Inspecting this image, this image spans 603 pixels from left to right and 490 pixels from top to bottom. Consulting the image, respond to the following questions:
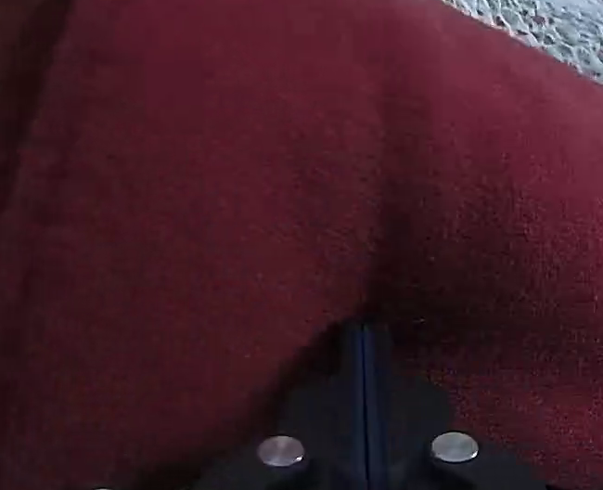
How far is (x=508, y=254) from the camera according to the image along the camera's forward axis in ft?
0.407

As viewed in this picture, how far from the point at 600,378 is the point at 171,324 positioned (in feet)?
0.325

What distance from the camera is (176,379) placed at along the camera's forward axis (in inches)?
3.64

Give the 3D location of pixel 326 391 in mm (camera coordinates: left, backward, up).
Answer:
(-4, -96, -25)

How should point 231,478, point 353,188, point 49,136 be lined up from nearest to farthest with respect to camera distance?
1. point 231,478
2. point 49,136
3. point 353,188

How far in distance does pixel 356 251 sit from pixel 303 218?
0.014 meters

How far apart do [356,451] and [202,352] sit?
0.102 feet

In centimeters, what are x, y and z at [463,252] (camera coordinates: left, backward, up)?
(-3.6, -12.3, -0.2)

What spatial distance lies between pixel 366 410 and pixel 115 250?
5.0 cm

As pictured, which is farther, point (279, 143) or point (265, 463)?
point (279, 143)

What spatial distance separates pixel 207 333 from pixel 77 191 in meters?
0.033

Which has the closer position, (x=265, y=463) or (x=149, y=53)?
(x=265, y=463)

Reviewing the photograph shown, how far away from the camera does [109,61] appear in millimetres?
103

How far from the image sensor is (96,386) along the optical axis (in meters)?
0.088

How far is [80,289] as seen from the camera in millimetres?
90

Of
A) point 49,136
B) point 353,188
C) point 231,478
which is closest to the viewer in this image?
point 231,478

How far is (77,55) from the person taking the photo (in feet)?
0.329

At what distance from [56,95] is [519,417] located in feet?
0.382

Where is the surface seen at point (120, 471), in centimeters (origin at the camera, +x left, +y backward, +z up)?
(3.0, -8.5, -3.7)

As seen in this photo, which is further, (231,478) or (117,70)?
(117,70)

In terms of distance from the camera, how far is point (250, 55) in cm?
11.8

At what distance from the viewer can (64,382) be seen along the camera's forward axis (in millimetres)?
86

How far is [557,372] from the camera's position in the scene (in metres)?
0.122
